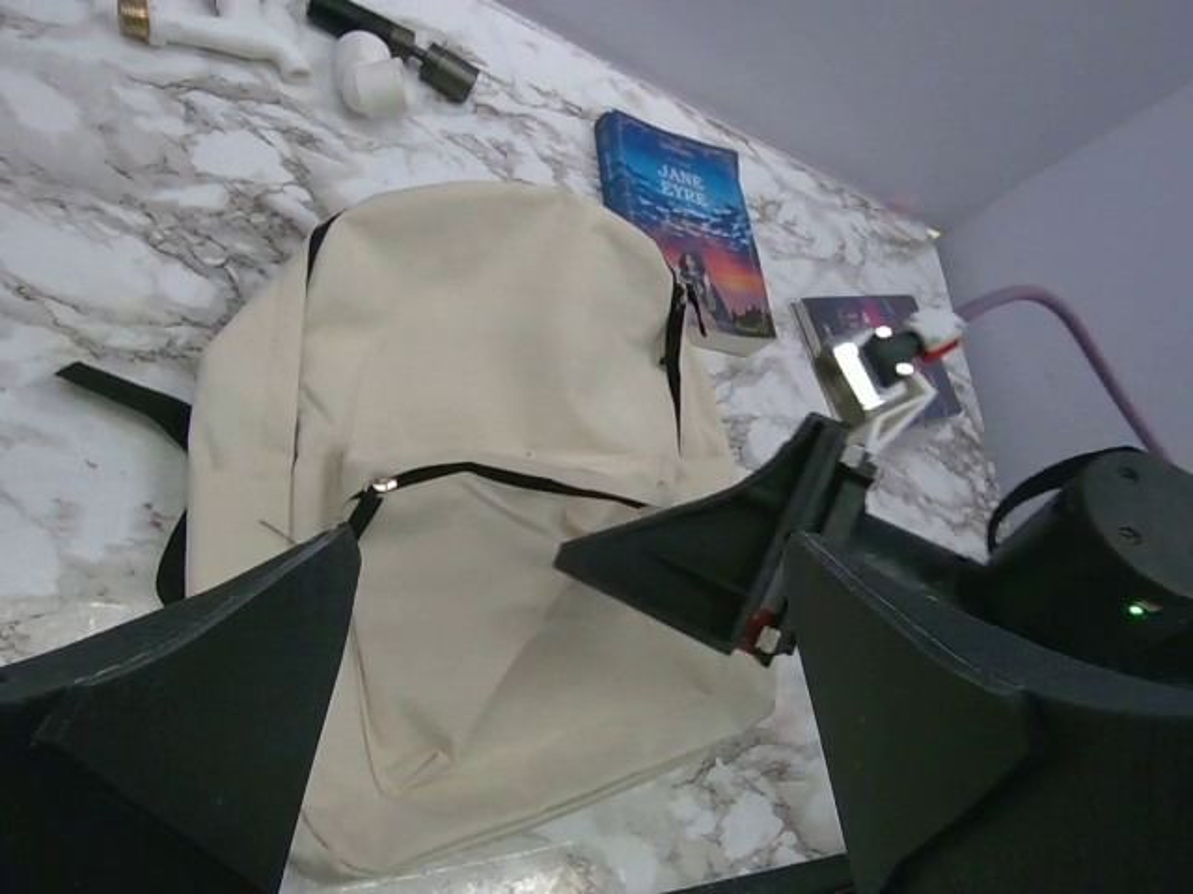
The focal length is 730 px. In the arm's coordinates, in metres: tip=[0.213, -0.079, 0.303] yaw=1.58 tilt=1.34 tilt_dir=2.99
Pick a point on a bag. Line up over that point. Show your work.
Bag: at (466, 392)
Where the gripper would land: (272, 686)
Gap right in the picture ≈ 0.075 m
Gap up in the picture ≈ 0.174 m
Picture right, in the arm's axes = (cos(yaw), sin(yaw)) = (cos(1.58), sin(1.58)) = (-0.009, 1.000)
Picture up, in the arm's axes = (-sin(yaw), cos(yaw)) = (-1.000, -0.009)
Move = gap right · picture right + gap up · picture up = 0.075 · (-0.009, 1.000) + 0.174 · (-1.000, -0.009) = (-0.175, 0.073) m
New position = tip + move = (0.213, -0.079) + (-0.175, 0.073) = (0.038, -0.006) m
Distance to move = √((-0.175)² + 0.073²) = 0.190 m
Lined up already (within 0.02 m)? 0.190 ≥ 0.02, so no
